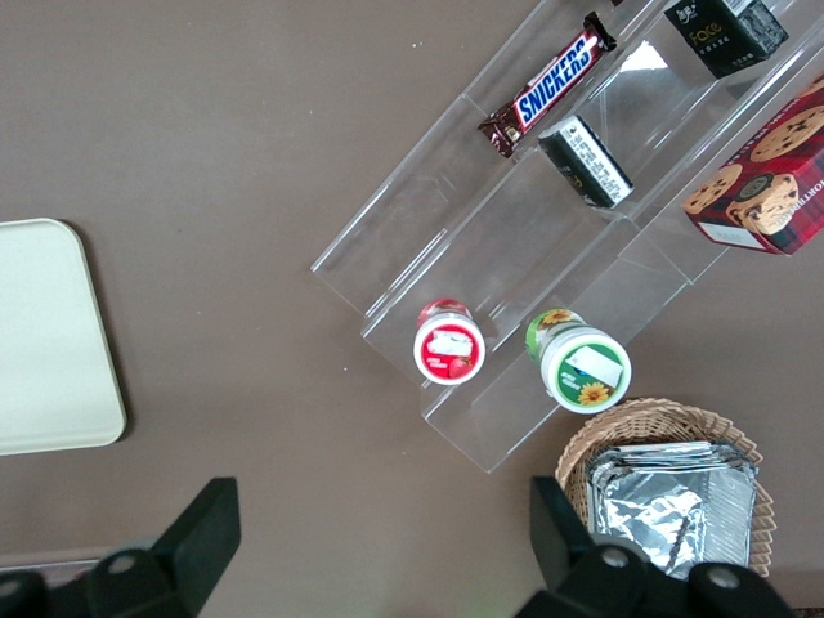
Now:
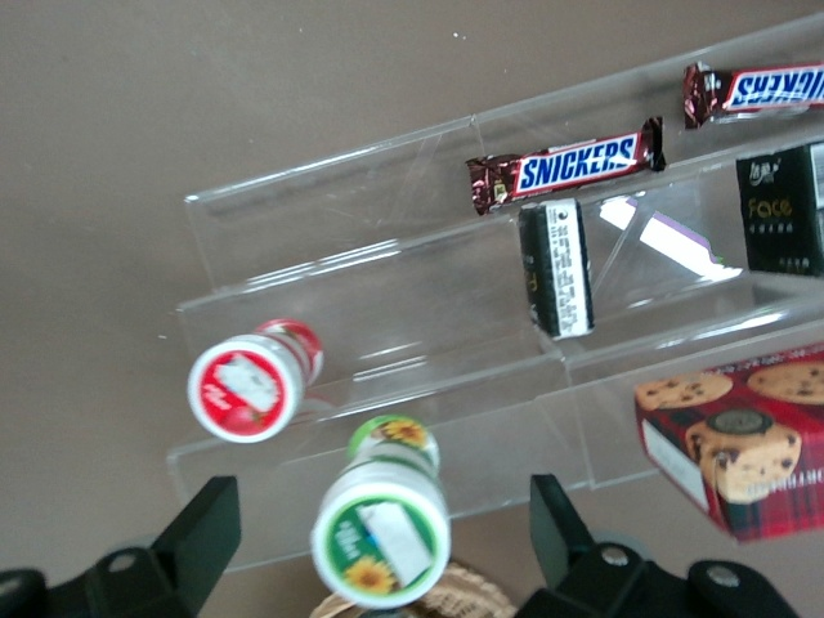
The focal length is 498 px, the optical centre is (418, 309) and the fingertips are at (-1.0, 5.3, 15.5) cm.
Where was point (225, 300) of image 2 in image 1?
[389, 313]
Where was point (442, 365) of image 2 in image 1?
[545, 270]
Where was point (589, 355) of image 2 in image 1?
[641, 204]
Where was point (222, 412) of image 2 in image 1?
[445, 370]
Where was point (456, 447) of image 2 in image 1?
[591, 310]
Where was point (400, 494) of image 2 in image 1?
[583, 340]
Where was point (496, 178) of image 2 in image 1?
[504, 126]
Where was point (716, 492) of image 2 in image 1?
[761, 234]
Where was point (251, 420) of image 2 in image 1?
[464, 364]
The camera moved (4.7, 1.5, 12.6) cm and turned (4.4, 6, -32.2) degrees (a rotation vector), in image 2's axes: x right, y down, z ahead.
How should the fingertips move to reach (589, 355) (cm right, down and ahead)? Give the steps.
Match in image 1: (641, 204)
Lens distortion: small
Without the rotation = (641, 204) rotated by (-4.4, -6, 32.2) degrees = (593, 359)
Shift in x = 593 - 589 = 4 px, too small to triangulate
Estimated depth ≈ 27.5 cm
Right of the camera = (x - centre x) · depth / focal length = (589 - 418) · 27.5 / 498 = 9.4 cm
Down from the camera = (y - centre y) · depth / focal length = (355 - 309) · 27.5 / 498 = 2.5 cm
From the fingertips = (right, down, depth) - fingertips = (9.4, 2.5, 27.5) - (-1.0, 5.3, 15.5) = (10.4, -2.8, 12.0) cm
Would the fingertips close on that exact spot? no
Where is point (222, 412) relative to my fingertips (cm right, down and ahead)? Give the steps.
Match in image 1: (445, 370)
Lens distortion: small
Without the rotation = (445, 370) rotated by (-4.4, -6, 32.2) degrees = (348, 398)
Shift in x = 348 - 222 = 126 px
Pixels from centre = 348 - 418 = -70 px
Depth = (focal length · move right - pixels from centre · move ahead) / shift = (498 · 4.7 - (-70) · 12.6) / 126 = (2340.6 - (-882)) / 126 = 3222.6 / 126 = 25.6 cm
Right of the camera = (x - centre x) · depth / focal length = (222 - 418) · 25.6 / 498 = -10.1 cm
Down from the camera = (y - centre y) · depth / focal length = (412 - 309) · 25.6 / 498 = 5.3 cm
From the fingertips = (right, down, depth) - fingertips = (-10.1, 5.3, 25.6) - (-1.0, 5.3, 15.5) = (-9.1, 0.0, 10.1) cm
Would the fingertips close on that exact spot? no
